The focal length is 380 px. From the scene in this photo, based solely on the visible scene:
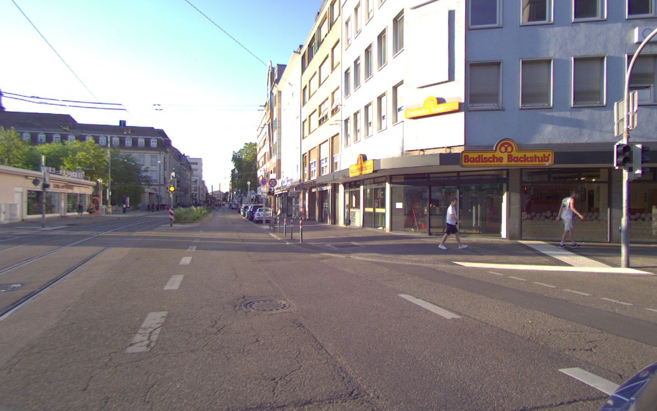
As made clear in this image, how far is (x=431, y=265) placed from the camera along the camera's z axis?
9800 millimetres

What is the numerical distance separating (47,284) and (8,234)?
15.0 meters

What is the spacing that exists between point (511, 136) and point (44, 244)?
17697mm

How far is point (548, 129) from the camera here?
1438 centimetres

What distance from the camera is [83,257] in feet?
34.2

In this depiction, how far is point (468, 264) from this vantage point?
10.0 m

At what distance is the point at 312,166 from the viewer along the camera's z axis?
3489cm

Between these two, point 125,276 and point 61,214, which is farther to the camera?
point 61,214

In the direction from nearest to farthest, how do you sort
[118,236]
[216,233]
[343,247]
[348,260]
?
1. [348,260]
2. [343,247]
3. [118,236]
4. [216,233]

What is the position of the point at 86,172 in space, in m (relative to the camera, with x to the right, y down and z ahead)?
(-31.96, -4.20, 49.30)

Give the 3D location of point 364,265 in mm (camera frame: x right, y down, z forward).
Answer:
(904, 1461, 9569)

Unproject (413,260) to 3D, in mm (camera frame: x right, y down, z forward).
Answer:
(2336, 1472, 10539)

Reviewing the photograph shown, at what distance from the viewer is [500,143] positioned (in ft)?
42.6

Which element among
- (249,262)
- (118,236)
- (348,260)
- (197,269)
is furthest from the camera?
(118,236)

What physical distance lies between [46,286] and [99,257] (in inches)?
152

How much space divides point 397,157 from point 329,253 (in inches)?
186

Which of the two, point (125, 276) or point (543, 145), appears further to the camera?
point (543, 145)

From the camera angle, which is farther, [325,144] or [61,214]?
[61,214]

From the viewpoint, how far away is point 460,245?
13.3m

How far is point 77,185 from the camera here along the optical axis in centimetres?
4111

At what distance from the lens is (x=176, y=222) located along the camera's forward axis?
1125 inches

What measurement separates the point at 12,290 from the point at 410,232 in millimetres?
14021

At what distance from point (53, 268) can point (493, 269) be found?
407 inches
